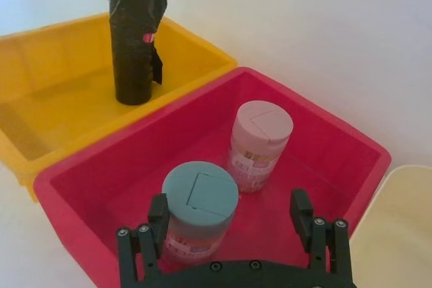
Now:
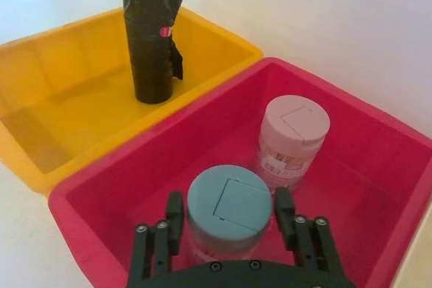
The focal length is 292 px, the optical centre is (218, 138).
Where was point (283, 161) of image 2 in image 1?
[251, 158]
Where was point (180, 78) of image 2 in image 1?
[159, 82]
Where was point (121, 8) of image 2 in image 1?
[107, 13]
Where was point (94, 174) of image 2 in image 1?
[77, 163]
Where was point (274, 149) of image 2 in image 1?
[243, 147]
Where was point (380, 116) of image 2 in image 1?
[337, 123]
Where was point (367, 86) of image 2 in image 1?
[329, 97]
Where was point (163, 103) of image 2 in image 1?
[142, 104]
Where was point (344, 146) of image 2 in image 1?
[306, 150]
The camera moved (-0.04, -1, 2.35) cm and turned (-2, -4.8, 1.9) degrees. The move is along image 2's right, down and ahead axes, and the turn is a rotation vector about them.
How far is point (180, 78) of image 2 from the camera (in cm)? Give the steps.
In image 1: (159, 82)
Lens distortion: small
Without the rotation = (159, 82) rotated by (2, 4.8, -1.9) degrees = (182, 74)
Parallax in y = 74 - 78 = -4 px, too small to triangulate
Depth ≈ 36.2 cm
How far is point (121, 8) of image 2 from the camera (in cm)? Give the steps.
In image 1: (107, 13)
Lens distortion: small
Without the rotation = (107, 13) rotated by (2, 4.8, -1.9) degrees = (129, 8)
Parallax in x = 129 - 121 = 8 px, too small to triangulate
Depth ≈ 34.0 cm
